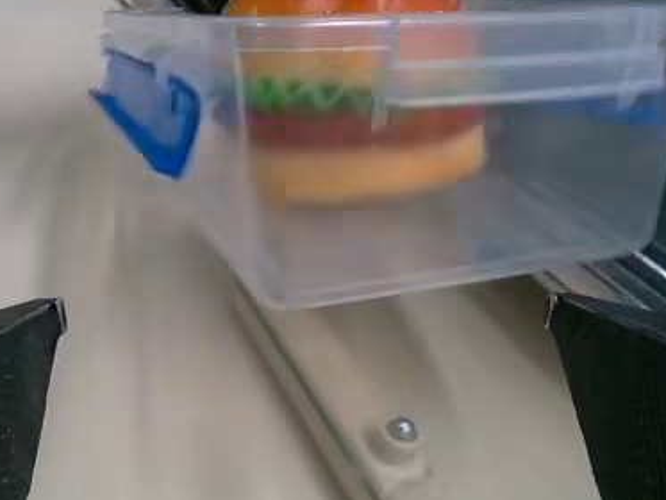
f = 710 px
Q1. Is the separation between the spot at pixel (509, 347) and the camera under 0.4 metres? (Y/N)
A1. Y

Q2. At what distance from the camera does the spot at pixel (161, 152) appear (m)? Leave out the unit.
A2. 0.24

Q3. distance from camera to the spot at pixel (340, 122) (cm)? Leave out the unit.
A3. 18

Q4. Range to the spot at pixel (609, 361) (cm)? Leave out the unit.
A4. 9

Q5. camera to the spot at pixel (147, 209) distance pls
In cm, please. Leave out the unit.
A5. 34

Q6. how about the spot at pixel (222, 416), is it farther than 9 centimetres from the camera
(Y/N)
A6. Y

